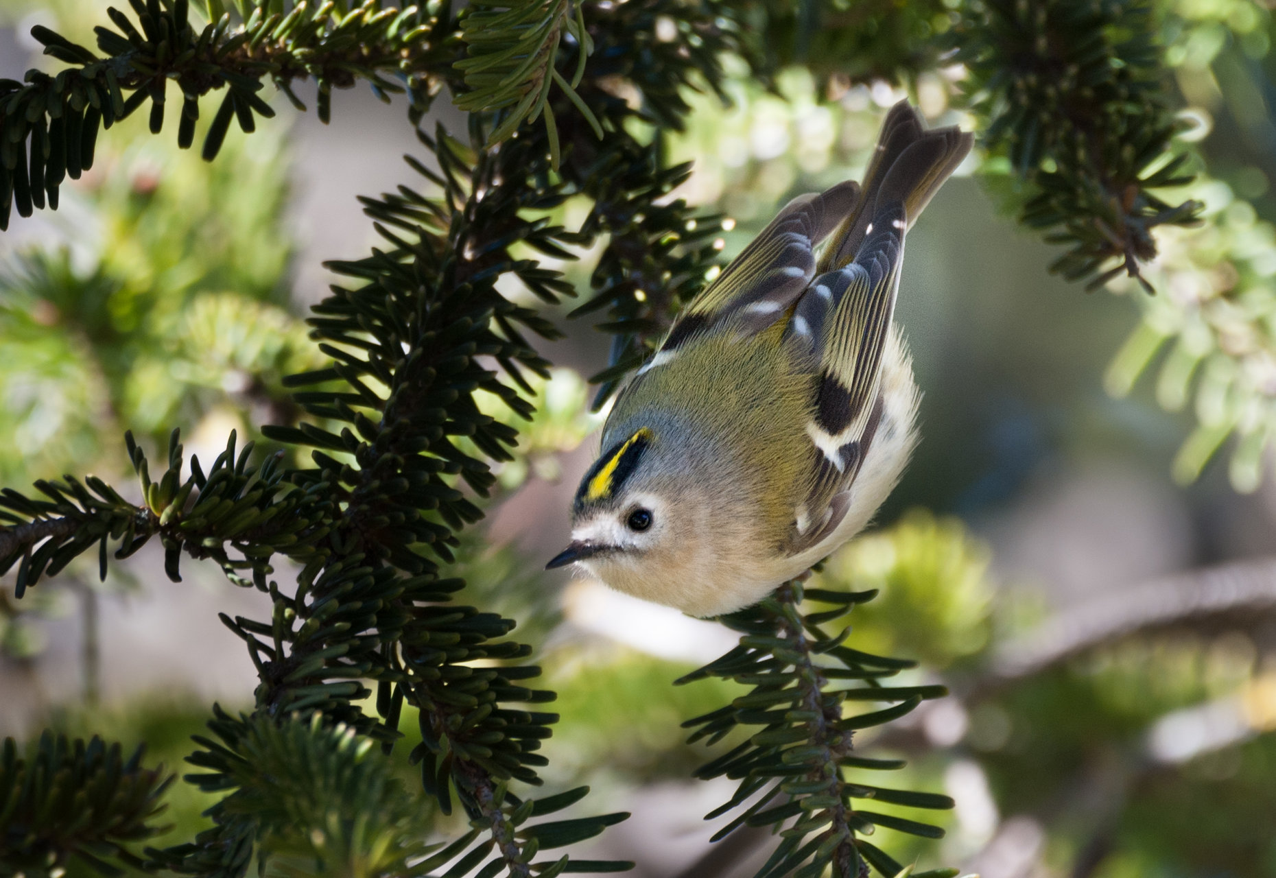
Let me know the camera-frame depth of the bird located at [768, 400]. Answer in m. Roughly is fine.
Estimated at 0.20 m.
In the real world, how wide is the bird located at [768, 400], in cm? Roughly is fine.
Approximately 4 cm.
